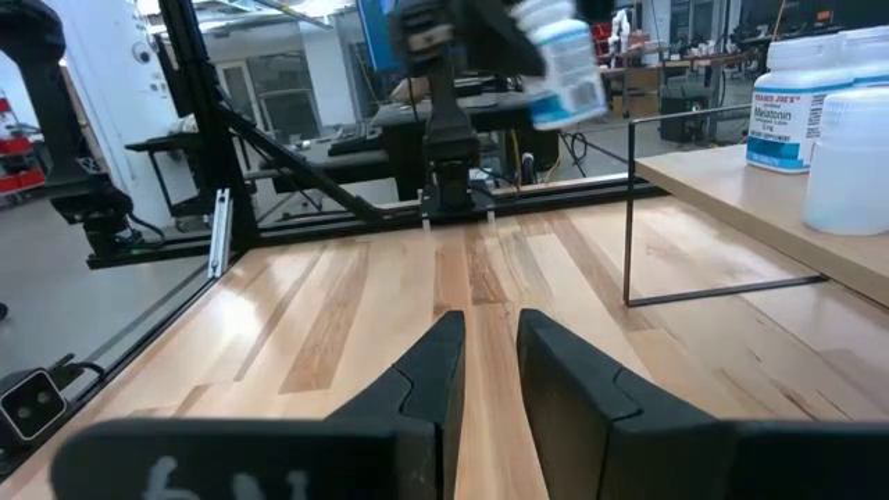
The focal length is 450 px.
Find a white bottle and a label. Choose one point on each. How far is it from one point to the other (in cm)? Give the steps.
White bottle: pixel (810, 75), depth: about 27.2 cm
Label: pixel (785, 113), depth: about 28.3 cm
Gap across the image: about 2.0 cm
Depth gap = 28.3 - 27.2 = 1.1 cm
Total distance = sqrt(gap across the image^2 + depth gap^2) = sqrt(2.0^2 + 1.1^2) = 2.3 cm
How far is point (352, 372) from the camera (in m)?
0.405
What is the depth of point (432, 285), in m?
0.545
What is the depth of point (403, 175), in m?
1.088
